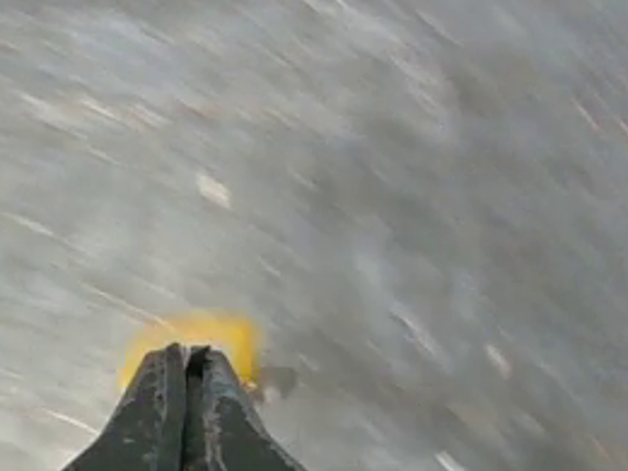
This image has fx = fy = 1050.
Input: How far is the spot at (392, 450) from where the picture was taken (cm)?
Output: Approx. 22 cm
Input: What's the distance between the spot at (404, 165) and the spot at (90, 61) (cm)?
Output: Approx. 8 cm
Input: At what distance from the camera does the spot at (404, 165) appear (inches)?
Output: Approx. 9 in
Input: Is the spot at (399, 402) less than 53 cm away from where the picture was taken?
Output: Yes
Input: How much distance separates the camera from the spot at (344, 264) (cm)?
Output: Approx. 23 cm
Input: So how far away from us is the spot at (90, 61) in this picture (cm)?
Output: Approx. 25 cm
